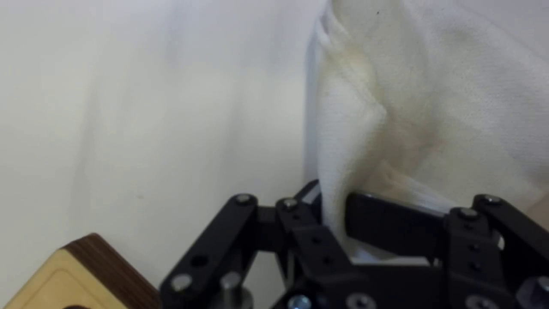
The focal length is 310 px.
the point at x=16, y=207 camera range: 18.4cm
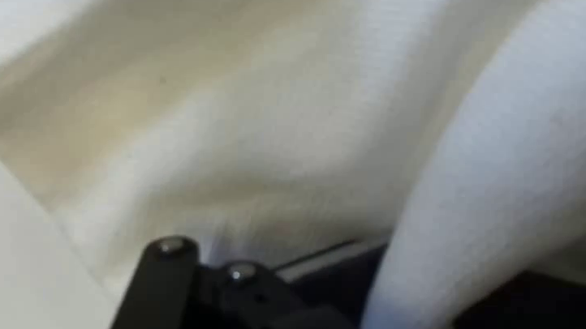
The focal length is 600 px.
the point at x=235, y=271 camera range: 12.2cm
